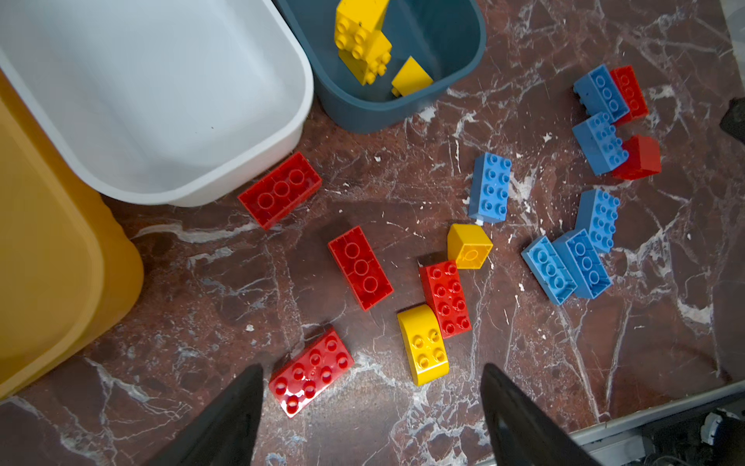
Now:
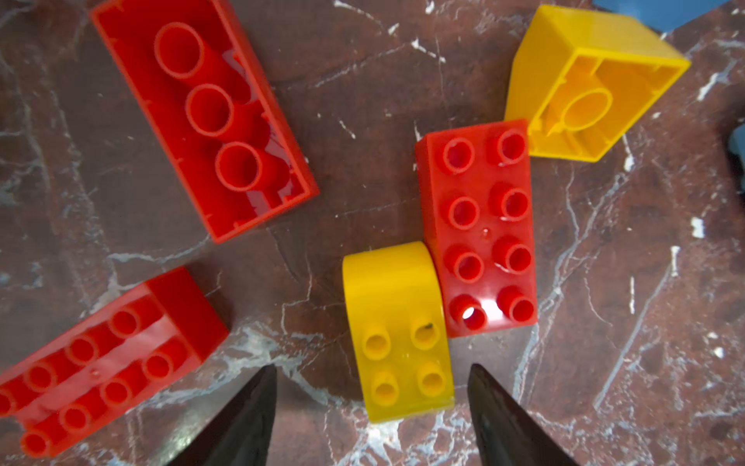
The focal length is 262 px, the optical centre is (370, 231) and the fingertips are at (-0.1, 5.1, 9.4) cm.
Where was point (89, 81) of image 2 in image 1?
[299, 255]
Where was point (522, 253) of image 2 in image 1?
[462, 303]
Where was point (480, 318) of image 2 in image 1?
[452, 328]
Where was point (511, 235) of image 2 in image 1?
[458, 297]
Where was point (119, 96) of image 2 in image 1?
[311, 260]
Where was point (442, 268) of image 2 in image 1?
[437, 311]
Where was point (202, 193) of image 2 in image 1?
[360, 294]
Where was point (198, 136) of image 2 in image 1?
[358, 275]
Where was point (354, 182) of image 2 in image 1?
[398, 283]
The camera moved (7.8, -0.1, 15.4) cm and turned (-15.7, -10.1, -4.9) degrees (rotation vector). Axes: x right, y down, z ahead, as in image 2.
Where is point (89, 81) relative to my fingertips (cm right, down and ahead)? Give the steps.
Same point in image 1: (299, 255)
Lens distortion: small
With the camera's turn undone = (299, 255) rotated by (15.7, 10.1, 4.9) degrees = (348, 179)
Disparity in x = 348 - 89 = 259 px
Pixels from centre = 348 - 370 = -22 px
Depth = (focal length × move right - pixels from centre × move ahead) / disparity = (262 × 7.8 - (-22) × 15.4) / 259 = (2043.6 - (-338.8)) / 259 = 2382.4 / 259 = 9.2 cm
Right of the camera ≈ -9.9 cm
Down from the camera ≈ -5.0 cm
Offset = (right, down, depth) - fingertips = (-9.9, -5.0, 9.2) - (-0.1, 5.1, 9.4) = (-9.8, -10.1, -0.2) cm
Is that point where the fingertips would close? no
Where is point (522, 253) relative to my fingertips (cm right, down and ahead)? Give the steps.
Same point in image 1: (462, 303)
Lens distortion: small, but non-square pixels can throw off triangulation
Depth ≈ 8.4 cm
Right of the camera = (x - centre x) × depth / focal length = (522 - 370) × 8.4 / 262 = 4.9 cm
Down from the camera = (y - centre y) × depth / focal length = (253 - 231) × 8.4 / 262 = 0.7 cm
Offset = (right, down, depth) - fingertips = (4.9, 0.7, 8.4) - (-0.1, 5.1, 9.4) = (5.0, -4.4, -1.0) cm
Is that point where the fingertips would close? no
